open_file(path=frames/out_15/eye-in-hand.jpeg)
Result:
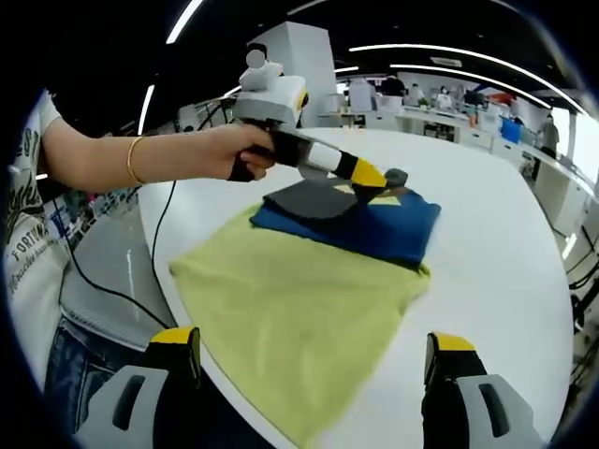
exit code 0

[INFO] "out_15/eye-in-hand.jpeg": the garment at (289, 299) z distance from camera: 22.6 centimeters.
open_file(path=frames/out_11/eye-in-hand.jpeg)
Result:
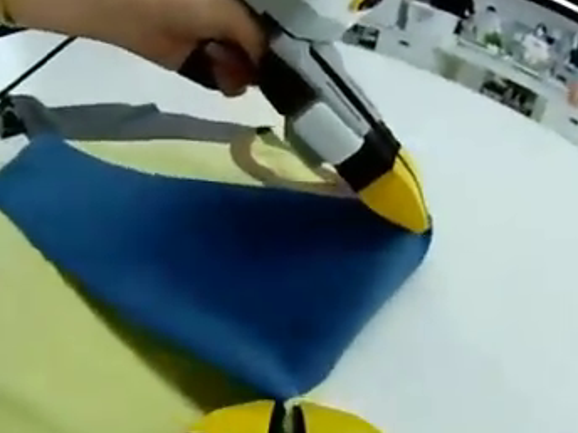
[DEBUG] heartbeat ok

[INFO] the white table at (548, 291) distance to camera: 22.9 centimeters.
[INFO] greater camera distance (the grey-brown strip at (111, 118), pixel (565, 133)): Pixel (565, 133).
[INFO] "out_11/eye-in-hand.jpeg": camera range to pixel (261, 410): 9.6 centimeters.
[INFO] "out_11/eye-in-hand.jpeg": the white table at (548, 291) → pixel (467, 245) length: 8.3 centimeters.
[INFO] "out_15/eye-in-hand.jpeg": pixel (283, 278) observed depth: 25.4 centimeters.
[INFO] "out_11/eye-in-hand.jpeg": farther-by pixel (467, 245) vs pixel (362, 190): 7.1 centimeters.
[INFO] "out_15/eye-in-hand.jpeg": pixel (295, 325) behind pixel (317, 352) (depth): 2.7 centimeters.
